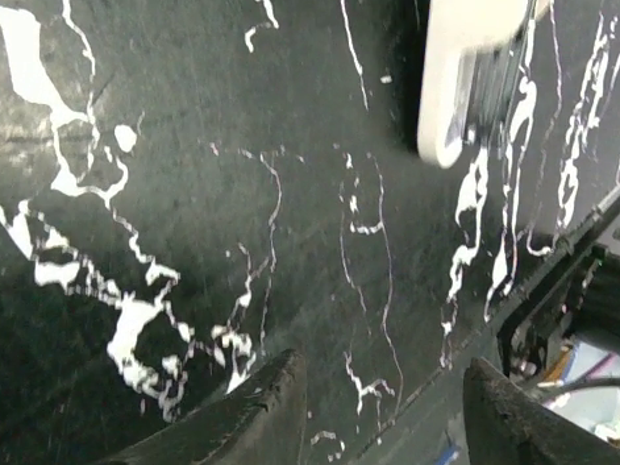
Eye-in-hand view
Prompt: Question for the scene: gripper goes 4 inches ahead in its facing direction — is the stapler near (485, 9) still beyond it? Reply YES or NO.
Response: NO

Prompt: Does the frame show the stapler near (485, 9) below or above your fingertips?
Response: above

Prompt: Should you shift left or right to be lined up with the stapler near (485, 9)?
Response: right

